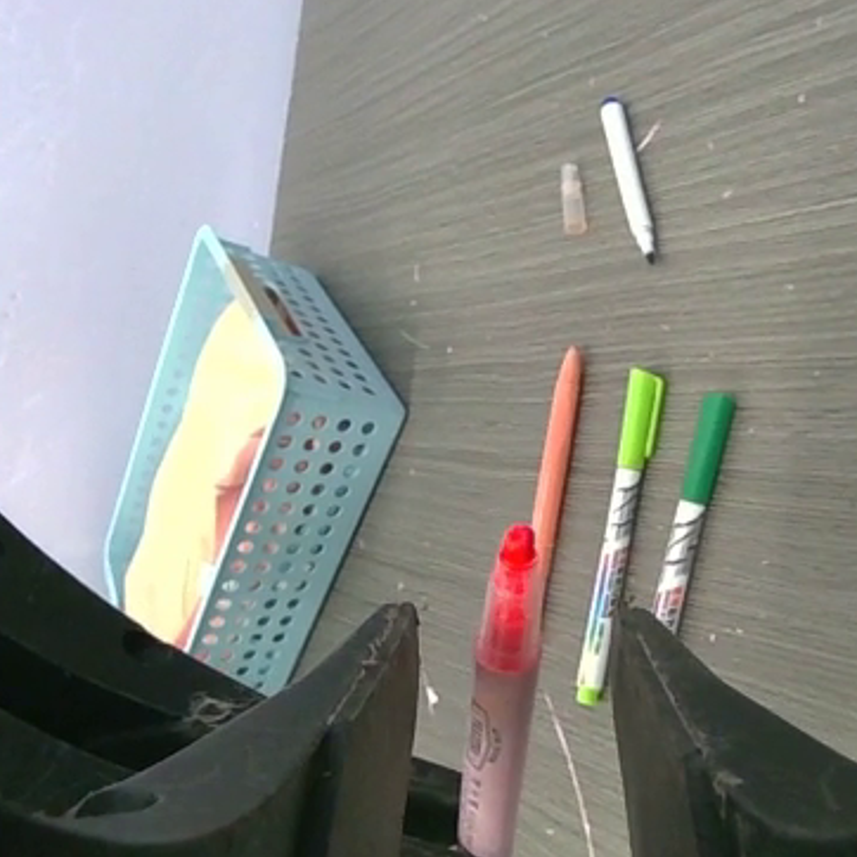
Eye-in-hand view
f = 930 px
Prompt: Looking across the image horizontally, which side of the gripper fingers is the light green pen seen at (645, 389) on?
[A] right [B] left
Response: A

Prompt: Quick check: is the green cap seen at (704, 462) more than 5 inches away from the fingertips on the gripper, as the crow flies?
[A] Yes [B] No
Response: A

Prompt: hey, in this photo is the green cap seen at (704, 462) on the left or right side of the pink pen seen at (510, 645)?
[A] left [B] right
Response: B

